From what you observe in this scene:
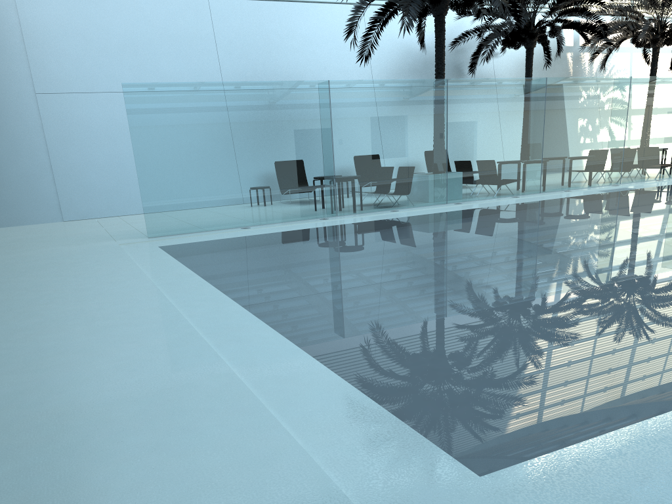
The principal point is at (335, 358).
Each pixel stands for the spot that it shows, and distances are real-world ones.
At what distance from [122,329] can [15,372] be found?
102 centimetres

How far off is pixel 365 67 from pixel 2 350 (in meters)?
17.3

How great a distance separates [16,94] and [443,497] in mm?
16806

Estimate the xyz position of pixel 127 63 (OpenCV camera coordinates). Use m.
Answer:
(-5.71, -8.08, 15.69)

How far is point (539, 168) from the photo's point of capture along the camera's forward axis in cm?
1419

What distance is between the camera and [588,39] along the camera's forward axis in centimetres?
1861

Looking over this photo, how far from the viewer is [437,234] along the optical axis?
9.19m

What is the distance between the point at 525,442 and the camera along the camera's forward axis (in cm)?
271

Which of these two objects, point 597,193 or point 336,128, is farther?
point 597,193

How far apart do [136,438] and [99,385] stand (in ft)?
3.02

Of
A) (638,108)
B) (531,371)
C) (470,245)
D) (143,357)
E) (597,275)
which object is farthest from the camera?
(638,108)

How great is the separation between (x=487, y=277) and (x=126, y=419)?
4170mm

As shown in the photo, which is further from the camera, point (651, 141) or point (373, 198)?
point (651, 141)

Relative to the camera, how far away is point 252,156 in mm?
11129

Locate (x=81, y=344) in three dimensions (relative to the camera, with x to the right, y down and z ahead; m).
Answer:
(-2.02, -0.11, 4.52)

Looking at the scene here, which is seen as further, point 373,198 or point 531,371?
point 373,198

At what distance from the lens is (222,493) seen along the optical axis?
2372 millimetres

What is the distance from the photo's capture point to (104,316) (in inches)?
209

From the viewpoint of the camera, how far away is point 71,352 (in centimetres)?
434

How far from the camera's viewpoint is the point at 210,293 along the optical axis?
6150 mm

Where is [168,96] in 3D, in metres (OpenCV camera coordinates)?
(-2.99, -4.68, 10.20)

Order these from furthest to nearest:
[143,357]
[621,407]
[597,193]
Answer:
[597,193], [143,357], [621,407]

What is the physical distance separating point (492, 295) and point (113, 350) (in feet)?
11.0
